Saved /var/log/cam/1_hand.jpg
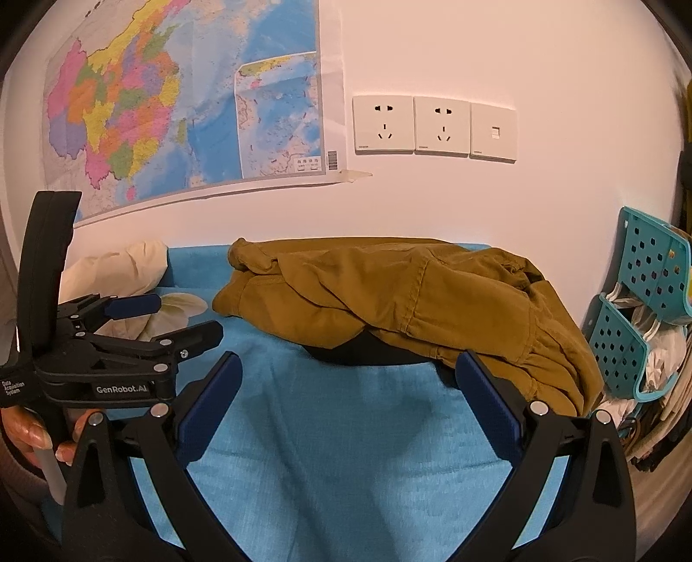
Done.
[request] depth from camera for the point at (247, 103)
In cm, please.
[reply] That's 32.9 cm.
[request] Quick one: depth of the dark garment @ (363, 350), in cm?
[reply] That's 25.8 cm.
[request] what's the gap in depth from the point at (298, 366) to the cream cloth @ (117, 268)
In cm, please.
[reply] 7.4 cm farther.
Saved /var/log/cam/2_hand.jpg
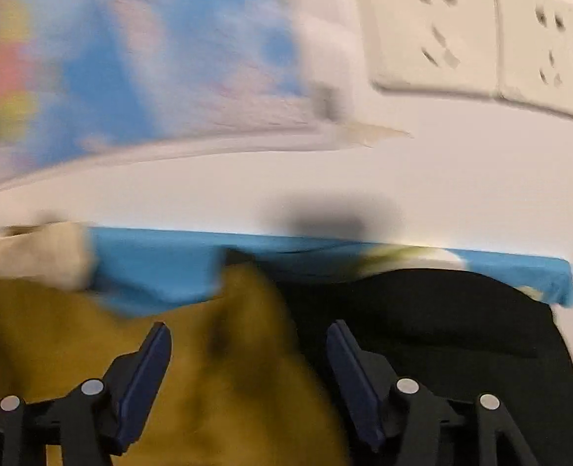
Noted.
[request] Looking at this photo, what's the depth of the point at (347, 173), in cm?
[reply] Approximately 19.9 cm.
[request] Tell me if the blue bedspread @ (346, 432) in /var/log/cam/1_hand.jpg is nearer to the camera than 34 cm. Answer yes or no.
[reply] yes
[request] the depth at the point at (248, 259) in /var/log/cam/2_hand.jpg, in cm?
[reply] About 27.3 cm.
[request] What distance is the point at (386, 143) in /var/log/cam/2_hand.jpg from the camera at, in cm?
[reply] Approximately 17.8 cm.
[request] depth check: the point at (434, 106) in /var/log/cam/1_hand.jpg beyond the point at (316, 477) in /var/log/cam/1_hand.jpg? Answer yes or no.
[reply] yes
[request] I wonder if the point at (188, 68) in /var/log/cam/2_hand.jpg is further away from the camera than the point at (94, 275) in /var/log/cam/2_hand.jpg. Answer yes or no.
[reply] no
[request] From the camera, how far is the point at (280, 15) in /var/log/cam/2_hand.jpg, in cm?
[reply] Depth: 15.4 cm.
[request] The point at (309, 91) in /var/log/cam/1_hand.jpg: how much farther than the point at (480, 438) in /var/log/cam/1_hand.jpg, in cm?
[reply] 14.8 cm more distance.
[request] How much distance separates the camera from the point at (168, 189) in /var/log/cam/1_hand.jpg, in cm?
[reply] Roughly 39.7 cm from the viewpoint.
